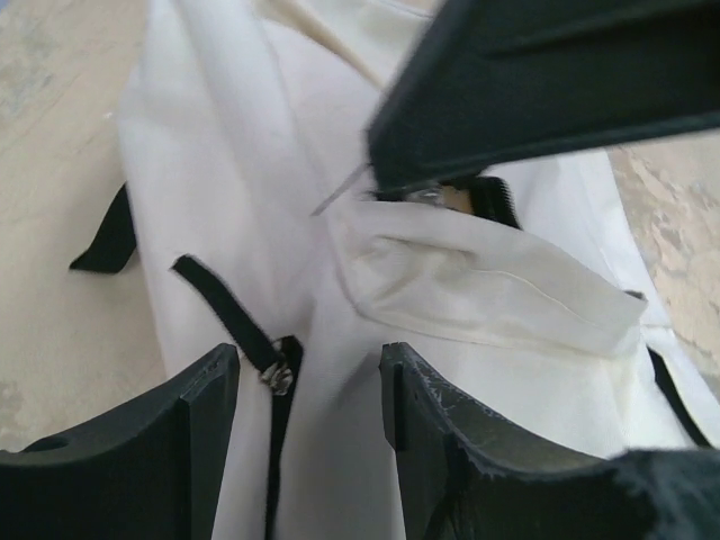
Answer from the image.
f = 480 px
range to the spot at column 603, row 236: 14.1 inches.
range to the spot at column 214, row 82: 8.0 inches.
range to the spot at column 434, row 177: 4.4 inches.
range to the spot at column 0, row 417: 9.9 inches.
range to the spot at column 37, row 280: 11.6 inches.
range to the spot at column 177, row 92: 8.5 inches.
